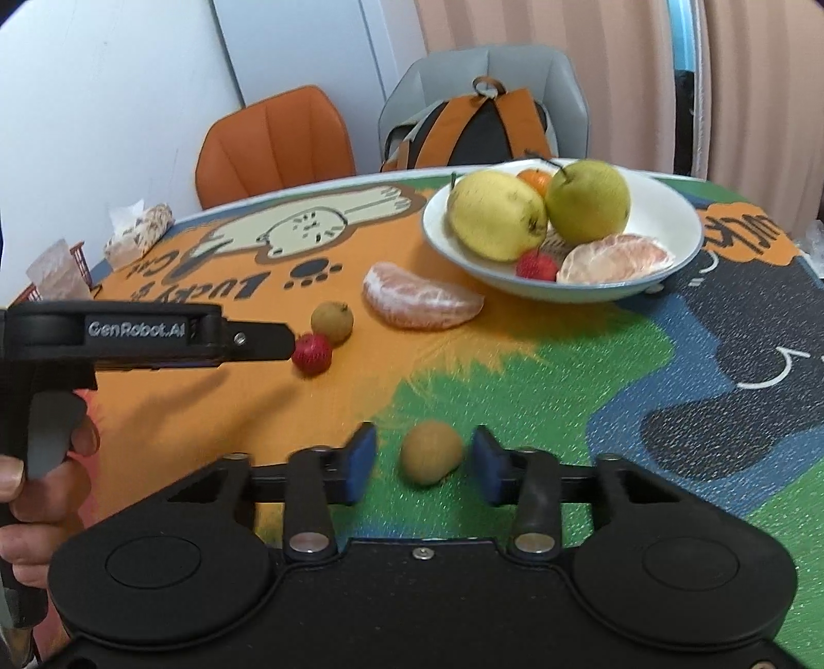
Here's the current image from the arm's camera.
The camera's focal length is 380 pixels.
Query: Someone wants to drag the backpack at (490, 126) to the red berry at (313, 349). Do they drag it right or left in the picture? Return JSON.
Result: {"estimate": "left"}
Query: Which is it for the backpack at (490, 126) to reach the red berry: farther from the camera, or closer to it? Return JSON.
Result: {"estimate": "closer"}
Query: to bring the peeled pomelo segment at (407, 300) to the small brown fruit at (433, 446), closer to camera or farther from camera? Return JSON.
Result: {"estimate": "closer"}
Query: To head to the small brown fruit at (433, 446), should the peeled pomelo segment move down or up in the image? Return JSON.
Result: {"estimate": "down"}
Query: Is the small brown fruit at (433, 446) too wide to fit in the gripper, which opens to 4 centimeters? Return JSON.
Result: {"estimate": false}
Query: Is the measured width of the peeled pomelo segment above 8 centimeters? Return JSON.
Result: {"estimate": false}
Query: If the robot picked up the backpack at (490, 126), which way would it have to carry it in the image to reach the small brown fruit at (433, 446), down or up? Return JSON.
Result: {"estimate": "down"}
